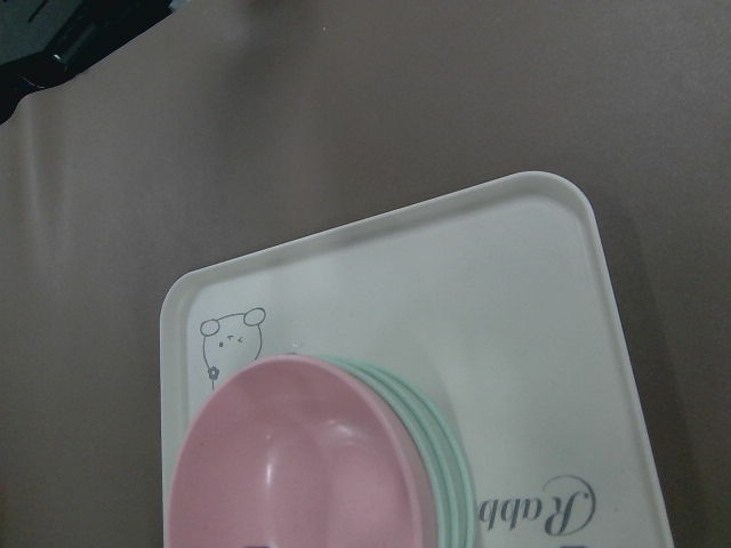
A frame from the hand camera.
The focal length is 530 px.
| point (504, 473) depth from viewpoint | 28 centimetres |
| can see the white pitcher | no |
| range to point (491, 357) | 29 centimetres |
